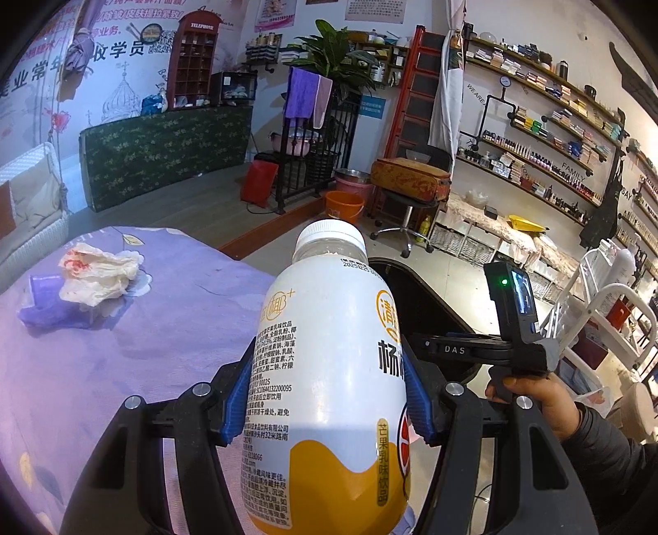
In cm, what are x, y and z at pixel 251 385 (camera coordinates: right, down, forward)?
(-3.0, 4.0, 8.5)

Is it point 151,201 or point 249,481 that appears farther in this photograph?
point 151,201

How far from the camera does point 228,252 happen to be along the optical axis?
1310 mm

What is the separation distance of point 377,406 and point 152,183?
2.498 meters

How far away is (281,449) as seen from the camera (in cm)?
6.2

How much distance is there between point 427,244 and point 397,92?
4.538 ft

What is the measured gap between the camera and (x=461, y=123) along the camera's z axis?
160.7 cm

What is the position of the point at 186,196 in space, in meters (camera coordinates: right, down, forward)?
(-1.172, -0.656, 1.750)

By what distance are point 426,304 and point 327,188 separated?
1.881m

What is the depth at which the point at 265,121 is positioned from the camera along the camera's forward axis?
243.1cm

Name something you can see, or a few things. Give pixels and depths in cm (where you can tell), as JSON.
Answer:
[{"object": "purple tablecloth", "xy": [144, 350], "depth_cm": 20.7}, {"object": "purple packet", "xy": [43, 305]}]

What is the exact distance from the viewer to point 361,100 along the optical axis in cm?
192.0

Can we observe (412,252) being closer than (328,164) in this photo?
Yes

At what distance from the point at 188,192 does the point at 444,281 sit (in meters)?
2.102

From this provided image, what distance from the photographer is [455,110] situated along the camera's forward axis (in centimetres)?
141.0

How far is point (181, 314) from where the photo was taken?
10.08 inches

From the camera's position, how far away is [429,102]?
1535 millimetres

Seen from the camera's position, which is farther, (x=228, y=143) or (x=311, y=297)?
(x=228, y=143)
